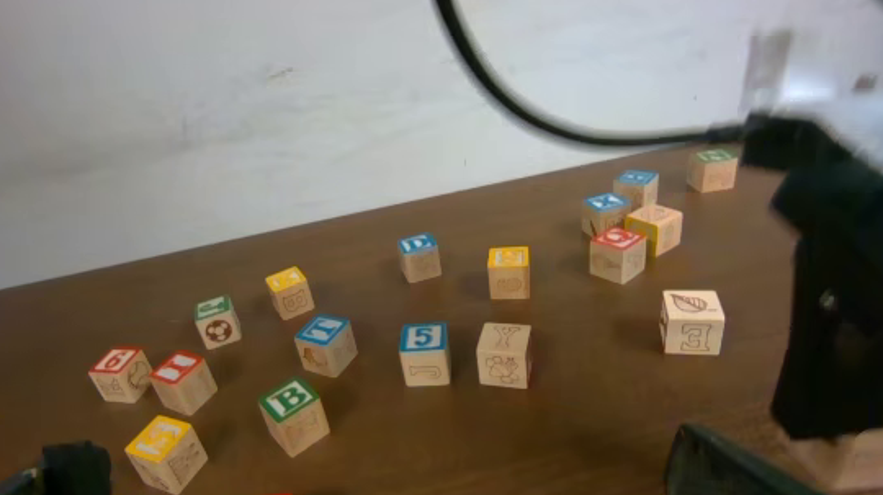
Q: If the robot picked up the blue-lettered cube near <326, 342>, would it need to carry it left or right to reach the plain block near <692, 311>?
A: right
Q: To be placed on the plain block near <692, 311>, does the green block near <293, 397> have to go down or up in the frame?
A: up
Q: If the robot picked up the plain block near <692, 311>, which horizontal direction would it need to carry it to reach the green block near <293, 397>?
A: left
